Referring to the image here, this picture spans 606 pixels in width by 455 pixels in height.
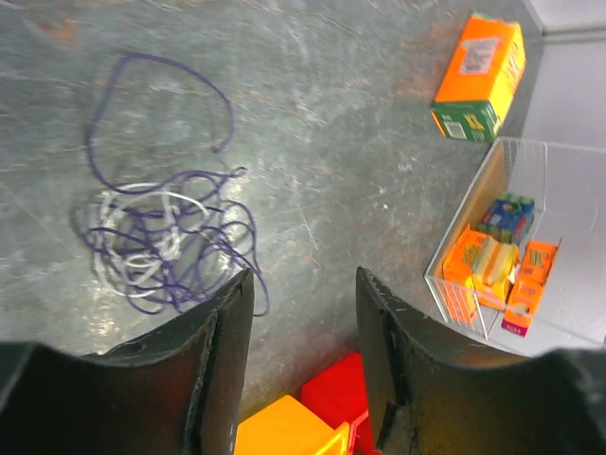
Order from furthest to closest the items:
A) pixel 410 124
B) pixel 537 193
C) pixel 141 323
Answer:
pixel 537 193, pixel 410 124, pixel 141 323

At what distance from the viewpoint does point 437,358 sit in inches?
2.30

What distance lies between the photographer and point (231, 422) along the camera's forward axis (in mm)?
103

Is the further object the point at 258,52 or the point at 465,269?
the point at 465,269

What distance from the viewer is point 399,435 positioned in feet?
0.258

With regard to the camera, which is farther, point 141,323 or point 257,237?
point 257,237

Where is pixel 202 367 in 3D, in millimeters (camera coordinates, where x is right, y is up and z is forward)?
(-22, -28, 75)

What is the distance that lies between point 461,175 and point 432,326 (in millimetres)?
565

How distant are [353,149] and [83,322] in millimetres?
275

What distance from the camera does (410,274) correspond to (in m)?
0.552

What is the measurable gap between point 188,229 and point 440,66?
378 millimetres

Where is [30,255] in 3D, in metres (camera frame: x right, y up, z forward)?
(-0.149, -0.014, 0.197)

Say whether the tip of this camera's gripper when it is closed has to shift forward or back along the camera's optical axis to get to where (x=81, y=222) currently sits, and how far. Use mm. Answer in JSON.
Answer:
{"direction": "forward", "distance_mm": 62}

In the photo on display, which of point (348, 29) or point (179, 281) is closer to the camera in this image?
point (179, 281)

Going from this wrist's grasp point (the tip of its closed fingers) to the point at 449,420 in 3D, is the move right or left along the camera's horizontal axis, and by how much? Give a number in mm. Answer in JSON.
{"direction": "right", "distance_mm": 24}

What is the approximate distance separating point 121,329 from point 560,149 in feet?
2.781

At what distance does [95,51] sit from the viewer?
0.194 m

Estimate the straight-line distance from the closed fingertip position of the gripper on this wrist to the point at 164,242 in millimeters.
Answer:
141

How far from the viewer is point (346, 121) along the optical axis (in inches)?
14.05

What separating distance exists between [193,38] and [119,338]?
20.0cm

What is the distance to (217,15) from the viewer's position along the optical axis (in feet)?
0.780

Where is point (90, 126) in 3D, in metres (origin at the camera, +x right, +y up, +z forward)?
(-0.120, 0.056, 0.202)

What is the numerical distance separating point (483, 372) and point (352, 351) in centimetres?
46.3

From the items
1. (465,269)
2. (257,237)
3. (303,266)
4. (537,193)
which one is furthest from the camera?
(537,193)

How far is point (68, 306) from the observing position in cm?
21.8

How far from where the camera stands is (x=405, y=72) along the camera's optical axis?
1.341ft

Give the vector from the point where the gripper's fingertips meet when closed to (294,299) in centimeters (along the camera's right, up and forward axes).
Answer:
(-1.1, -5.1, 22.0)
